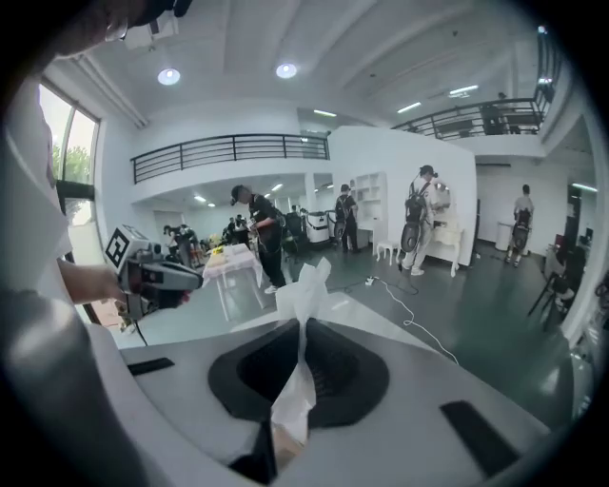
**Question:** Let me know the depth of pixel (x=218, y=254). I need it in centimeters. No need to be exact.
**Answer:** 166cm.

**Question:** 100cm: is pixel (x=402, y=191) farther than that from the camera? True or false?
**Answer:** True.

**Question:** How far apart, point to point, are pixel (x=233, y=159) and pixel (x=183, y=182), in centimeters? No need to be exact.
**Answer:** 143cm.

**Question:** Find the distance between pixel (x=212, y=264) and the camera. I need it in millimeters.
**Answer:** 1430mm.

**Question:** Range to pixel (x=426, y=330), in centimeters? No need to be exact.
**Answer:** 109cm.

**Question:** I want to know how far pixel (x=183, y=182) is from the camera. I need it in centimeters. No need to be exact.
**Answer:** 268cm.

